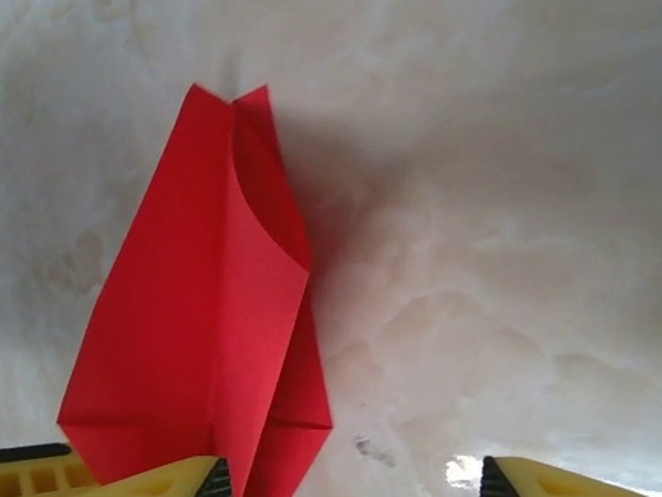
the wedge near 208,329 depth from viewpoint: 19 centimetres.
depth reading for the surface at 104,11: 23 centimetres.
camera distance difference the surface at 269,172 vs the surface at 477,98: 4 centimetres.
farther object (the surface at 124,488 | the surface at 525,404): The surface at 525,404.
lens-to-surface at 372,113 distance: 15 centimetres.
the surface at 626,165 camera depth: 11 centimetres.
